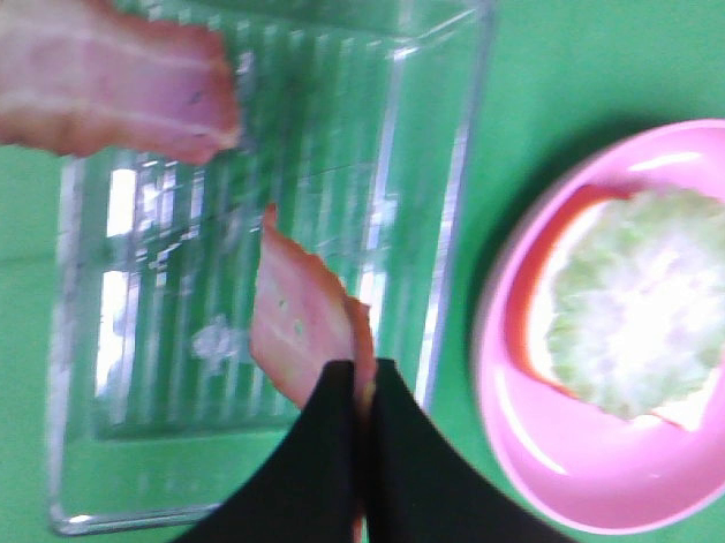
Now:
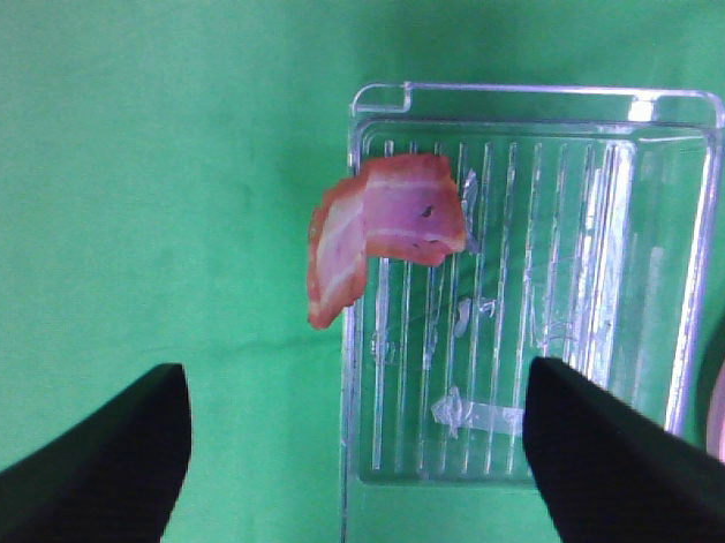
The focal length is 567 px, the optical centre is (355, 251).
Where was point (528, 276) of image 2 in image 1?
[304, 185]
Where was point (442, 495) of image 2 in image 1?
[202, 447]
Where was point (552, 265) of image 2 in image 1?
[329, 175]
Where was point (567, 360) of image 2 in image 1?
[342, 280]
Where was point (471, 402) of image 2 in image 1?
[237, 331]
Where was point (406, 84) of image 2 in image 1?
out of view
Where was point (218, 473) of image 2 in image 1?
out of view
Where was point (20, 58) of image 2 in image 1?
out of view
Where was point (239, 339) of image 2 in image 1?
out of view
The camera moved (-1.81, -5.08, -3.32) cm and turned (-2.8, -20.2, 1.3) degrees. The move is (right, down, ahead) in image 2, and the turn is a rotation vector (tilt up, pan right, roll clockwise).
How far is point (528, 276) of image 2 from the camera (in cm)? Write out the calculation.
Same point in image 1: (304, 185)
Lens distortion: small
With the camera's turn undone = (304, 185) rotated by (2.8, 20.2, -1.3) degrees = (506, 153)
Shift in y = 153 - 276 = -123 px
Pixels from centre = 153 - 251 = -98 px
Depth = (focal length * move down - pixels from centre * move ahead) / shift = (567 * (-5.08) - (-98) * (-3.32)) / (-123) = (-2880.36 - 325.36) / (-123) = -3205.72 / (-123) = 26.1 cm
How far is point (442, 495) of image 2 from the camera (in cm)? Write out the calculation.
Same point in image 1: (202, 447)
Lens distortion: small
With the camera's turn undone = (202, 447) rotated by (2.8, 20.2, -1.3) degrees = (410, 412)
Shift in y = 412 - 495 = -83 px
Pixels from centre = 412 - 251 = 161 px
Depth = (focal length * move down - pixels from centre * move ahead) / shift = (567 * (-5.08) - 161 * (-3.32)) / (-83) = (-2880.36 - (-534.52)) / (-83) = -2345.84 / (-83) = 28.3 cm
